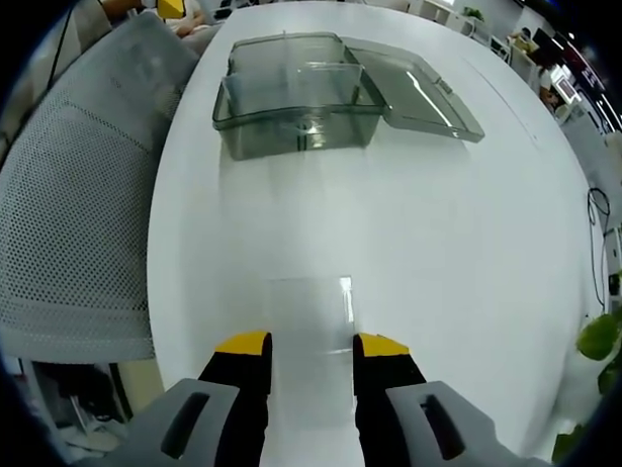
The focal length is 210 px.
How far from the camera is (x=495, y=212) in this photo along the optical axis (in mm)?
148

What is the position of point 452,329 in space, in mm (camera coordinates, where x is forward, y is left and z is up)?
(118, -102, -68)

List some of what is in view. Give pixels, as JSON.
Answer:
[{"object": "clear divider", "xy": [307, 294]}, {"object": "open box", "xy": [292, 103]}]

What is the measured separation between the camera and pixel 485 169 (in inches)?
6.46

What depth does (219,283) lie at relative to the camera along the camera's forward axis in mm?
129

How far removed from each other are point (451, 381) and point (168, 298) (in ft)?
0.717

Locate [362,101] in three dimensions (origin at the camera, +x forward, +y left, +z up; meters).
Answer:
(0.153, -0.043, 0.113)

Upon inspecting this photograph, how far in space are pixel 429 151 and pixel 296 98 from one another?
0.448ft

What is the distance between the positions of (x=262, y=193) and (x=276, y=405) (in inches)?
5.79

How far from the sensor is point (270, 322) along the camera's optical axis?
0.122 m

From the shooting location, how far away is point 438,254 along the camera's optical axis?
13.6cm

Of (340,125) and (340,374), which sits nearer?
(340,374)

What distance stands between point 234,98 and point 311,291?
0.162 metres

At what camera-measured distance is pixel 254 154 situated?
0.152 m

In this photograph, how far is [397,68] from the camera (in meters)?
0.176

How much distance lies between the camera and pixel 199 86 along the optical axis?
0.201 m

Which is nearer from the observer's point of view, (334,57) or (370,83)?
(370,83)

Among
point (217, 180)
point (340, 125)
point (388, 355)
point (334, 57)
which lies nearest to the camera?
point (388, 355)
